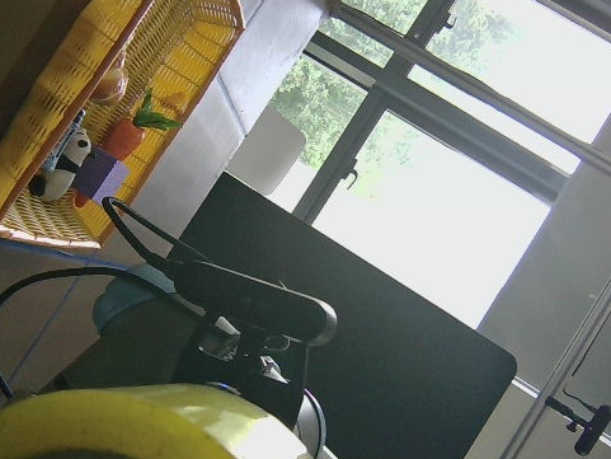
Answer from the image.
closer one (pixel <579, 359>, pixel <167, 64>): pixel <167, 64>
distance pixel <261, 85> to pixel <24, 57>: 79.4 cm
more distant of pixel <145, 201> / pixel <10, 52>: pixel <145, 201>
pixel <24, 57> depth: 59.3 cm
